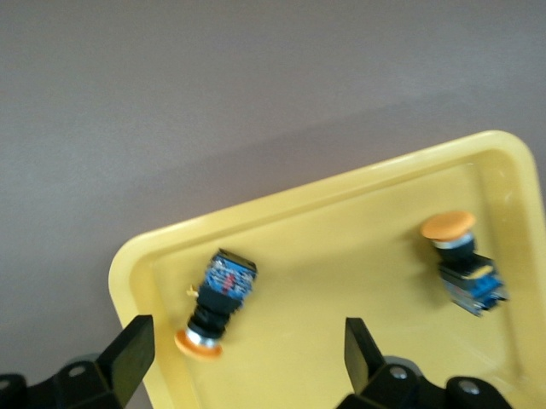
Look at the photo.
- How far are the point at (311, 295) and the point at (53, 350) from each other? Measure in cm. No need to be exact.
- 21 cm
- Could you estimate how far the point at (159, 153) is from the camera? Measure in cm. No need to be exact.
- 25 cm
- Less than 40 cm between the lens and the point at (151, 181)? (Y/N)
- Y
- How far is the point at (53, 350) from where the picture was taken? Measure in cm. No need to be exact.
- 26 cm
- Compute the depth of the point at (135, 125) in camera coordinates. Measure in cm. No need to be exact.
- 25 cm
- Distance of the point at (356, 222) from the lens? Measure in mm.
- 274 mm
